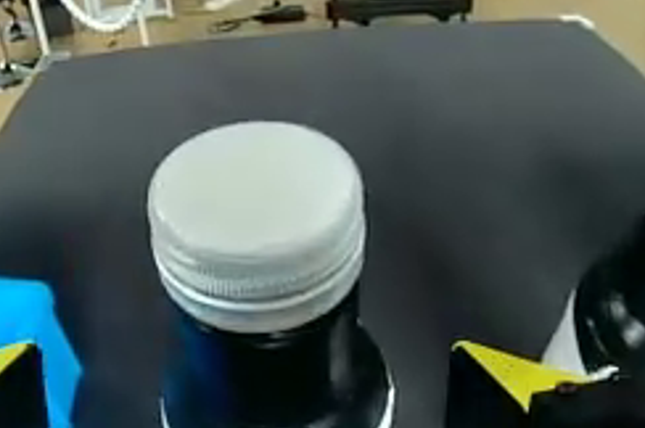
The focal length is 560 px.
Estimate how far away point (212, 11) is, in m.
2.843
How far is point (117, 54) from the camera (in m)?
0.626
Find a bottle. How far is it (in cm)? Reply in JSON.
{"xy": [281, 397], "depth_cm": 10.7}
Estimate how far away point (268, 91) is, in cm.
52.8
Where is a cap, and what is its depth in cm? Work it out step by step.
Location: (257, 202)
Opposite edges: (151, 227), (363, 227)
Apparent span = 363 - 151 = 212 px
Actual span ~ 3.6 cm
Distance = focal length * actual span / apparent span = 560 * 3.6 / 212 = 9.5 cm
